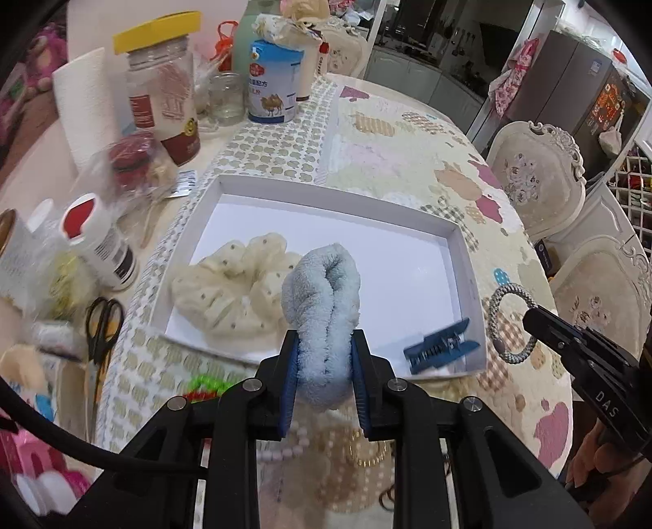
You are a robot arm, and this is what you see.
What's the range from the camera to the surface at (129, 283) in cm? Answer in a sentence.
From the viewpoint of this photo, the surface at (129, 283) is 21.9 cm away.
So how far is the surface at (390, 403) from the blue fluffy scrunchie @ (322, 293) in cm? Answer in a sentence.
In the real scene, the surface at (390, 403) and the blue fluffy scrunchie @ (322, 293) are separated by 5.7 cm, point to point.
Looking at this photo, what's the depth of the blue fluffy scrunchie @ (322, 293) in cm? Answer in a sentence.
The range from the camera to the blue fluffy scrunchie @ (322, 293) is 11.3 cm.
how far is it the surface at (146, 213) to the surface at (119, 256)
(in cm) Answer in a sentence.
The surface at (119, 256) lies at a distance from the surface at (146, 213) of about 8.9 cm.
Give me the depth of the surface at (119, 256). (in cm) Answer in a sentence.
In this image, the depth of the surface at (119, 256) is roughly 19.2 cm.
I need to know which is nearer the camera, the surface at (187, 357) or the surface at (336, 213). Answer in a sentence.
Comparing how far the surface at (187, 357) and the surface at (336, 213) are from the camera, the nearer is the surface at (187, 357).
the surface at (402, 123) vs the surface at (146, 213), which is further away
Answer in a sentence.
Depth comparison of the surface at (402, 123) and the surface at (146, 213): the farther is the surface at (402, 123).
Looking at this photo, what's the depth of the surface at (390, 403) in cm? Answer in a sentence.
The camera is separated from the surface at (390, 403) by 7.4 cm.
